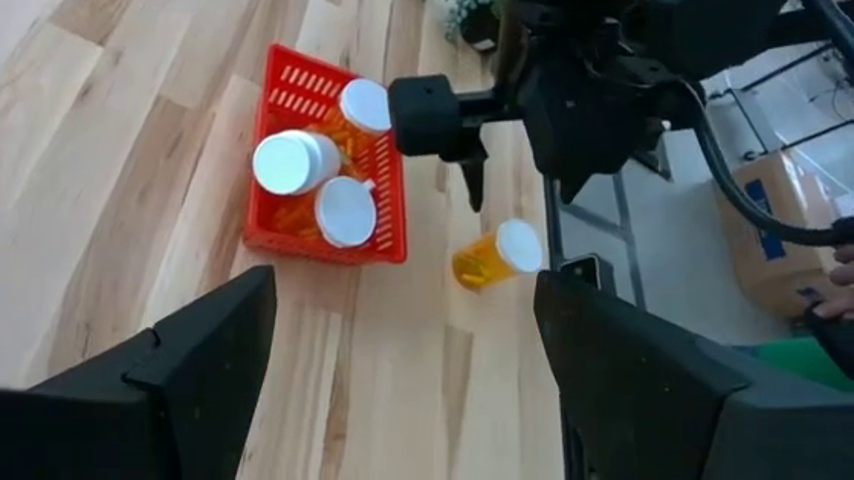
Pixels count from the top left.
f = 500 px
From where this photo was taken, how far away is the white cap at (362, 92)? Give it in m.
about 0.369 m
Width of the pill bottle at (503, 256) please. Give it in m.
about 0.040 m
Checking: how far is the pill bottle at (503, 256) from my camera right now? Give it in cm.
about 39.3 cm
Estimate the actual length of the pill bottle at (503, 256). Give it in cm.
about 7.8 cm
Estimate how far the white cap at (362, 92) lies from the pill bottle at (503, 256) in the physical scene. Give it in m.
about 0.168 m
